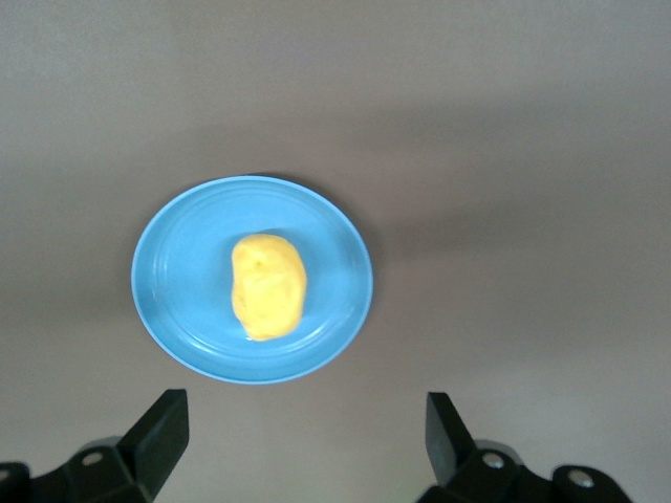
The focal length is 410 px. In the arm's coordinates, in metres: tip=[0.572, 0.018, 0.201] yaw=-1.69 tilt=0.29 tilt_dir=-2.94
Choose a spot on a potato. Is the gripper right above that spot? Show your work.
Potato: pixel (268, 269)
Spot straight below the gripper: (300, 234)
Error right in the image ≈ -0.026 m
Error up in the image ≈ -0.013 m
Image right, in the arm's axes = (cos(yaw), sin(yaw)) = (cos(-1.69), sin(-1.69)) = (-0.119, -0.993)
Image up, in the arm's axes = (-sin(yaw), cos(yaw)) = (0.993, -0.119)
Move = error right × image right + error up × image up = -0.026 × (-0.119, -0.993) + (-0.013) × (0.993, -0.119) = (-0.010, 0.027) m
Goal = tip + move = (0.572, 0.018) + (-0.010, 0.027) = (0.562, 0.045) m
Length of the move = √((-0.010)² + 0.027²) = 0.029 m
Lined up (within 0.02 m)? 0.029 ≥ 0.02, so no
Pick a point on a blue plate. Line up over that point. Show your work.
Blue plate: pixel (182, 269)
Spot straight below the gripper: (300, 234)
Error right in the image ≈ -0.102 m
Error up in the image ≈ -0.026 m
Image right, in the arm's axes = (cos(yaw), sin(yaw)) = (cos(-1.69), sin(-1.69)) = (-0.119, -0.993)
Image up, in the arm's axes = (-sin(yaw), cos(yaw)) = (0.993, -0.119)
Move = error right × image right + error up × image up = -0.102 × (-0.119, -0.993) + (-0.026) × (0.993, -0.119) = (-0.014, 0.104) m
Goal = tip + move = (0.572, 0.018) + (-0.014, 0.104) = (0.558, 0.122) m
Length of the move = √((-0.014)² + 0.104²) = 0.105 m
Lined up before the move (within 0.02 m)? 0.105 ≥ 0.02, so no
